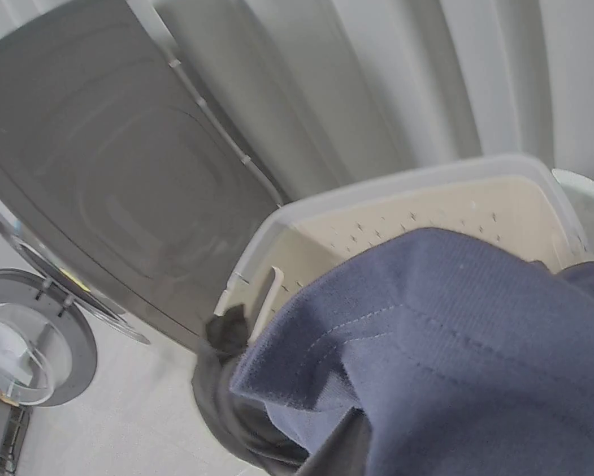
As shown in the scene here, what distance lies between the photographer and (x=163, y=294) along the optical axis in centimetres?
49.9

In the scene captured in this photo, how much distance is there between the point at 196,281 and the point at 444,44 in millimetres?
652

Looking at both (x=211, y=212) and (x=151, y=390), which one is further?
(x=151, y=390)

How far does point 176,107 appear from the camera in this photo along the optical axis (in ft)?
1.816

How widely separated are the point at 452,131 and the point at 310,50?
35.5 centimetres

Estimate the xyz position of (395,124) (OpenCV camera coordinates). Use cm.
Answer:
(22.6, -27.8, 65.7)

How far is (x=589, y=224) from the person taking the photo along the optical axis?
42.6 cm

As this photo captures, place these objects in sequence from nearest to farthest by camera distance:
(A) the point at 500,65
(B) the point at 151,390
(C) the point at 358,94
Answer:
(A) the point at 500,65
(C) the point at 358,94
(B) the point at 151,390

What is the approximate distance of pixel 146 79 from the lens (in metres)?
0.507

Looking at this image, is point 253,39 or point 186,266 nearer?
point 186,266

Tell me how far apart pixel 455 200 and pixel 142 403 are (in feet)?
4.114

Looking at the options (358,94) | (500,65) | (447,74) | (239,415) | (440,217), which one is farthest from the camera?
(358,94)

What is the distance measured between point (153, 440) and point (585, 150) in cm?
147.2

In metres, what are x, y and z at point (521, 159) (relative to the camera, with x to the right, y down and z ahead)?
(0.213, -0.081, 0.225)

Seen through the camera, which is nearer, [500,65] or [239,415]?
[239,415]

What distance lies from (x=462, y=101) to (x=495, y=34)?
0.171 m

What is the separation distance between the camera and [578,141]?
0.428 meters

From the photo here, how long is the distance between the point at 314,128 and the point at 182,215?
1.197 feet

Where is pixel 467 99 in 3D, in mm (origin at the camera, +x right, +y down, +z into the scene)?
(353, -315, 532)

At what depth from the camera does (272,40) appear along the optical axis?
0.562 metres

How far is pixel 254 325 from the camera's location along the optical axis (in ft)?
1.306

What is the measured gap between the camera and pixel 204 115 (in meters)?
0.601

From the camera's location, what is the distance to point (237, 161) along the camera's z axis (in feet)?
2.153
